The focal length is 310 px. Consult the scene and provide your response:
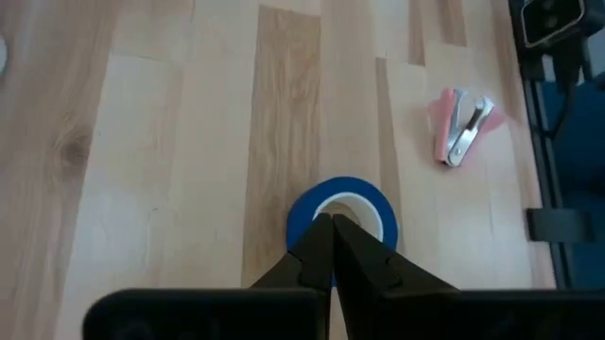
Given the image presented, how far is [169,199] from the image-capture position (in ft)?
0.559

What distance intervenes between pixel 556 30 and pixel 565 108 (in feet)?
0.205

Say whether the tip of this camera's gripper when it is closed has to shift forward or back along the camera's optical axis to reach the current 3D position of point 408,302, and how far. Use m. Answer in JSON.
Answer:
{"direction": "back", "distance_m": 0.062}

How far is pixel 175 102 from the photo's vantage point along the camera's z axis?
0.184m

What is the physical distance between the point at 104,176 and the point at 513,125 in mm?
298

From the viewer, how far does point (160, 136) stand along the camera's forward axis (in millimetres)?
177

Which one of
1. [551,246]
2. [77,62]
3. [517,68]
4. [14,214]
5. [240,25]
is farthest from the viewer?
[517,68]

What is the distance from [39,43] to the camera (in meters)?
0.172

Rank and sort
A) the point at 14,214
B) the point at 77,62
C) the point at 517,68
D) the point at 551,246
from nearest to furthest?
the point at 14,214 → the point at 77,62 → the point at 551,246 → the point at 517,68

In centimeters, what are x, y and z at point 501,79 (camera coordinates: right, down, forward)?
(16.9, -8.0, 26.0)

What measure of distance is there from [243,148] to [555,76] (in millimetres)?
263

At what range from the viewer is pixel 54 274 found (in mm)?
149

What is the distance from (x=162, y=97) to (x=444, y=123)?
0.629 ft

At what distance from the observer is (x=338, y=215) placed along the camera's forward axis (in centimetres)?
10.5

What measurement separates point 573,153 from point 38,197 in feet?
1.251

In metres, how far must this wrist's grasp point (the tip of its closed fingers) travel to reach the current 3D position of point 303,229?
0.060

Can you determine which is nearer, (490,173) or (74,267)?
(74,267)

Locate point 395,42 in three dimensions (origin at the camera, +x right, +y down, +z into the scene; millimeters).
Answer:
(71, -103, 239)

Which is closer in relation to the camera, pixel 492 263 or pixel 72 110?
pixel 72 110

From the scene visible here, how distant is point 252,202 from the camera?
182mm

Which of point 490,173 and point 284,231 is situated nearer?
point 284,231

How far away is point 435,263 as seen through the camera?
0.668 ft

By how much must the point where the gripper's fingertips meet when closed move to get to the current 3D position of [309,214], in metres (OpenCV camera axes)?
(-0.007, 0.004, 0.058)

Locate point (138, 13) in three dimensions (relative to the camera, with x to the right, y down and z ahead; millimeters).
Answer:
(-105, -101, 191)

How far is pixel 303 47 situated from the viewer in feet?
0.708

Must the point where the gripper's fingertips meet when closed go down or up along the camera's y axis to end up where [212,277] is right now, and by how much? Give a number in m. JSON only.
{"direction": "down", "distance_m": 0.038}

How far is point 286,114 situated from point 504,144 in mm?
178
